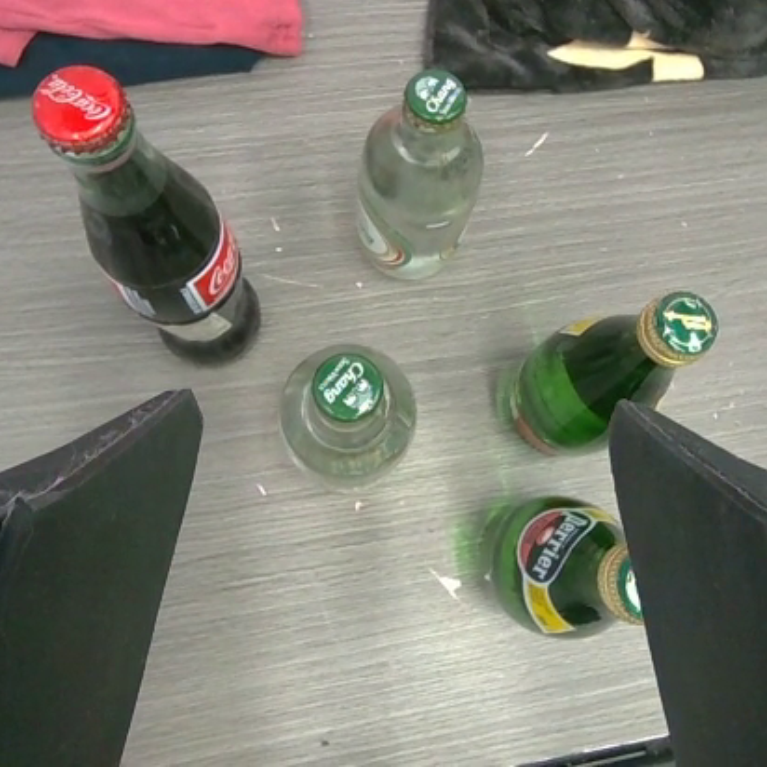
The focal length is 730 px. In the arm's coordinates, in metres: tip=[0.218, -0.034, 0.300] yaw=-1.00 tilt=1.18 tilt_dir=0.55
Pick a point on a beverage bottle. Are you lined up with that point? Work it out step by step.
Beverage bottle: pixel (159, 237)
Going straight down, the gripper lands at: (377, 483)
Offset right in the picture ≈ -0.088 m
Offset up in the picture ≈ 0.084 m
Picture right, in the arm's axes = (cos(yaw), sin(yaw)) = (cos(-1.00), sin(-1.00)) = (0.540, -0.841)
Picture up, in the arm's axes = (-sin(yaw), cos(yaw)) = (0.841, 0.540)
Move = offset right × picture right + offset up × picture up = -0.088 × (0.540, -0.841) + 0.084 × (0.841, 0.540) = (0.023, 0.119) m
New position = tip + move = (0.218, -0.034) + (0.023, 0.119) = (0.241, 0.085) m
Distance to move = √(0.023² + 0.119²) = 0.121 m
Lined up (within 0.02 m)? 0.121 ≥ 0.02, so no
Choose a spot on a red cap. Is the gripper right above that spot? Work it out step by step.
Red cap: pixel (80, 105)
Going straight down, the gripper lands at: (377, 483)
Offset right in the picture ≈ -0.095 m
Offset up in the picture ≈ 0.097 m
Picture right, in the arm's axes = (cos(yaw), sin(yaw)) = (cos(-1.00), sin(-1.00)) = (0.540, -0.841)
Picture up, in the arm's axes = (-sin(yaw), cos(yaw)) = (0.841, 0.540)
Move = offset right × picture right + offset up × picture up = -0.095 × (0.540, -0.841) + 0.097 × (0.841, 0.540) = (0.030, 0.132) m
New position = tip + move = (0.218, -0.034) + (0.030, 0.132) = (0.248, 0.098) m
Distance to move = √(0.030² + 0.132²) = 0.135 m
Lined up (within 0.02 m)? 0.135 ≥ 0.02, so no
